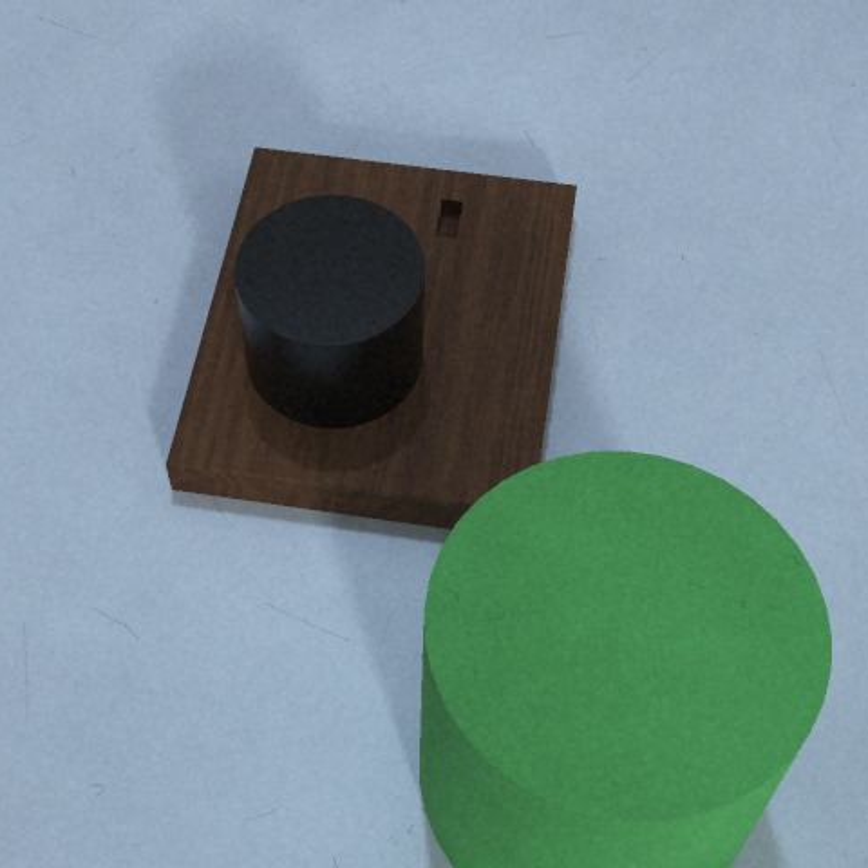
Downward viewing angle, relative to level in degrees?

58

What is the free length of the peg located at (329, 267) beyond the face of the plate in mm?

25

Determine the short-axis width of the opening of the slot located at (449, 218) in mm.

4

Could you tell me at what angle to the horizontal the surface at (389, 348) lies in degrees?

90

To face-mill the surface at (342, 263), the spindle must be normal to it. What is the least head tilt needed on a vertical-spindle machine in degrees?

0

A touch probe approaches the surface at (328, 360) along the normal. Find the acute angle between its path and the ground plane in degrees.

0

